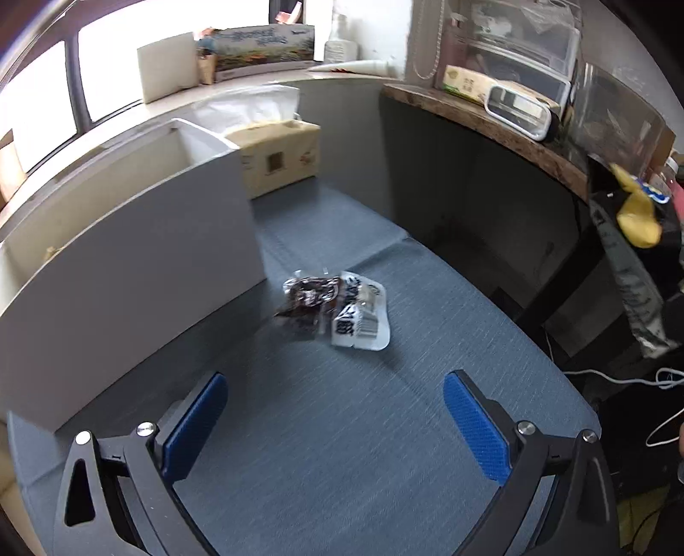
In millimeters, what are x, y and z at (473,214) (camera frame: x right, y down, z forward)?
(644, -389, 1078)

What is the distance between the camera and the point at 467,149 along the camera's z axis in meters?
0.817

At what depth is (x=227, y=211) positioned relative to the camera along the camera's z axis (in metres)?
0.153

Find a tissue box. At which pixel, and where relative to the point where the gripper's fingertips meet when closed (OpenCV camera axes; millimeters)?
[282,158], offset (-67, -203, 155)

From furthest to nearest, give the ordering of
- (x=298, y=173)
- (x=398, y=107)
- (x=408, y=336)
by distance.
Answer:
(x=398, y=107), (x=298, y=173), (x=408, y=336)

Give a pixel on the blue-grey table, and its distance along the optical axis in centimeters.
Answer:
(342,471), 13.8 centimeters

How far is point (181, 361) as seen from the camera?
17.4 cm

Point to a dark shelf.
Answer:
(491, 124)

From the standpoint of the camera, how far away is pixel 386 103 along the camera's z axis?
0.466 m

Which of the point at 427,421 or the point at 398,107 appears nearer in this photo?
the point at 427,421

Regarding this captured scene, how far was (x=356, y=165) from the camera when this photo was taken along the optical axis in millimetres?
551

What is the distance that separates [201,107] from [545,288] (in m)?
0.884

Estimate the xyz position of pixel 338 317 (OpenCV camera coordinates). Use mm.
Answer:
(1, 15, 187)

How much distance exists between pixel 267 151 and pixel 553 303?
81.9 cm

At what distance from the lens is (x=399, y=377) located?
17.8cm

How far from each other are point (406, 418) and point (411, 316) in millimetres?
83

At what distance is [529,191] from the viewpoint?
0.790m

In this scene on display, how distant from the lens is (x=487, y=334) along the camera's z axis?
0.201 meters

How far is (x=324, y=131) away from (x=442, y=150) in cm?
50.5

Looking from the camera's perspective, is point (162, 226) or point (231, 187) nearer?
point (162, 226)
